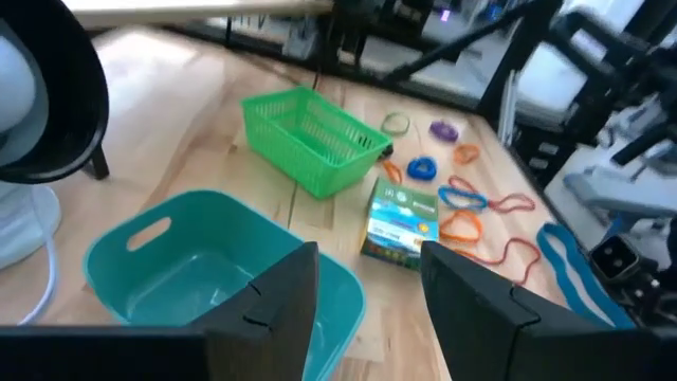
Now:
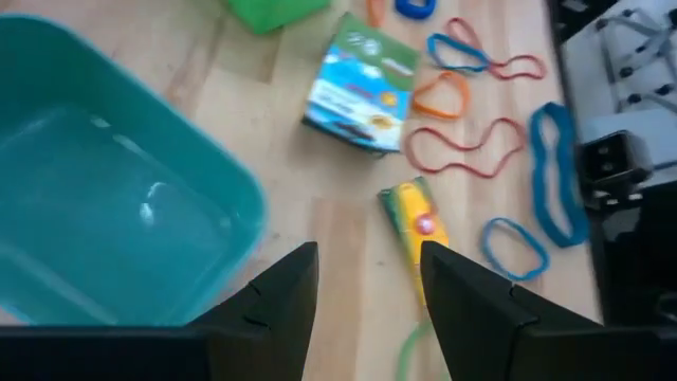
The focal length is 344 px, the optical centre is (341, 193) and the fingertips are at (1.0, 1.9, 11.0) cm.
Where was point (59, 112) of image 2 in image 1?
[201, 252]
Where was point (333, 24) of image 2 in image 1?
[368, 188]
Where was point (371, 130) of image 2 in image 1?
[417, 249]
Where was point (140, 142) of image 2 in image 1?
[252, 269]
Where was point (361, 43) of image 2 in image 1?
[394, 195]
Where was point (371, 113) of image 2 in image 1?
[413, 238]
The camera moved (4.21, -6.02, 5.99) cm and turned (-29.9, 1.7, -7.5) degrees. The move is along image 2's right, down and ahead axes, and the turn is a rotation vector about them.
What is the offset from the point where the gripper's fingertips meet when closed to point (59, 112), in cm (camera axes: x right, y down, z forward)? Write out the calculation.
Match in image 1: (201, 252)
Lens distortion: small
Without the rotation = (201, 252) rotated by (29.9, -1.7, 7.5) degrees = (185, 45)
Shift in x = 185 - 59 = 126 px
Pixels from centre = 185 - 341 = -156 px
Depth = (focal length · move right - pixels from centre · move ahead) / shift = (344 · 4.21 - (-156) · 5.99) / 126 = (1448.24 - (-934.44)) / 126 = 2382.68 / 126 = 18.9 cm
Right of the camera ≈ -15.7 cm
Down from the camera ≈ -4.5 cm
From the fingertips = (right, down, depth) - fingertips = (-15.7, -4.5, 18.9) - (1.0, 1.9, 11.0) = (-16.7, -6.4, 7.9) cm
Would closing now pinch that exact spot? no
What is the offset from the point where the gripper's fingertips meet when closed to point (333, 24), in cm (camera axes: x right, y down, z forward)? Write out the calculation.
Match in image 1: (368, 188)
Lens distortion: small
Without the rotation = (368, 188) rotated by (29.9, -1.7, 7.5) degrees = (375, -7)
Shift in x = 375 - 333 = 42 px
Pixels from centre = 375 - 341 = 34 px
Depth = (focal length · move right - pixels from centre · move ahead) / shift = (344 · 4.21 - 34 · 5.99) / 42 = (1448.24 - 203.66) / 42 = 1244.58 / 42 = 29.6 cm
Right of the camera ≈ -0.7 cm
Down from the camera ≈ -14.7 cm
From the fingertips = (right, down, depth) - fingertips = (-0.7, -14.7, 29.6) - (1.0, 1.9, 11.0) = (-1.7, -16.6, 18.6) cm
Would closing now pinch that exact spot? no
